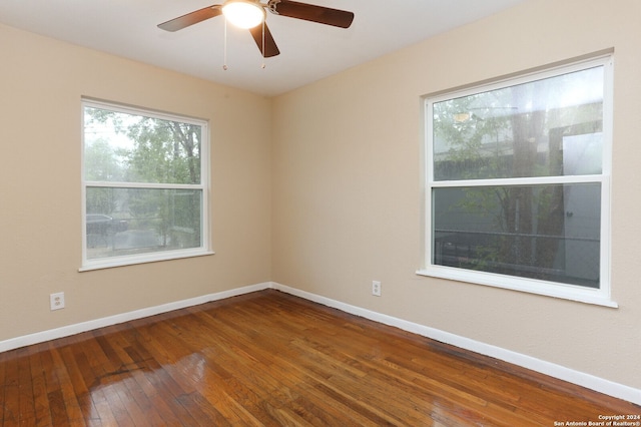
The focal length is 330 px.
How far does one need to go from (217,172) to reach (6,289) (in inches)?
82.1

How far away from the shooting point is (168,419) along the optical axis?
179 centimetres

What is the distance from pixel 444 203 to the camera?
2.87 m

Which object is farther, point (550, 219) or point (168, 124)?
point (168, 124)

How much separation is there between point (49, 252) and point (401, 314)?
122 inches

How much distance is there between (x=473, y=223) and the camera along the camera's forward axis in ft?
8.90

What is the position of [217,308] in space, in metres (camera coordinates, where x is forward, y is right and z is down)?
(3.62, -1.12, 1.03)

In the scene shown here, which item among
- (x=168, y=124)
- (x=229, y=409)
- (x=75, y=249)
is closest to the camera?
(x=229, y=409)

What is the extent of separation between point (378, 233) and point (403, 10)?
72.5 inches

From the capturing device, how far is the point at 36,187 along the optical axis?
8.93 feet

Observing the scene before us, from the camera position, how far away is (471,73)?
2547 millimetres

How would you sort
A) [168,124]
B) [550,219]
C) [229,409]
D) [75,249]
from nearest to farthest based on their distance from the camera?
[229,409]
[550,219]
[75,249]
[168,124]

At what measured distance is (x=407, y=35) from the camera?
8.89 ft

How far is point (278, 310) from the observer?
3572 mm

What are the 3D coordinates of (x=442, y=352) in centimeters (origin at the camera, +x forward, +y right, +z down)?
(257, 95, 108)

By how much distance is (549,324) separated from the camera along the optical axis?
222 centimetres

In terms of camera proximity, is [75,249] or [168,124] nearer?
[75,249]

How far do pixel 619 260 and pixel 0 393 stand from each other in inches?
151

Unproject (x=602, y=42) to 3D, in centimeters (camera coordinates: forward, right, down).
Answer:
(201, 171, -103)

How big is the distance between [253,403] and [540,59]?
287 centimetres

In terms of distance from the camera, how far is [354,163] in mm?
3395

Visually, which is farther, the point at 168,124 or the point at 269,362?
the point at 168,124

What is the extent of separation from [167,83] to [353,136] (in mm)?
2002
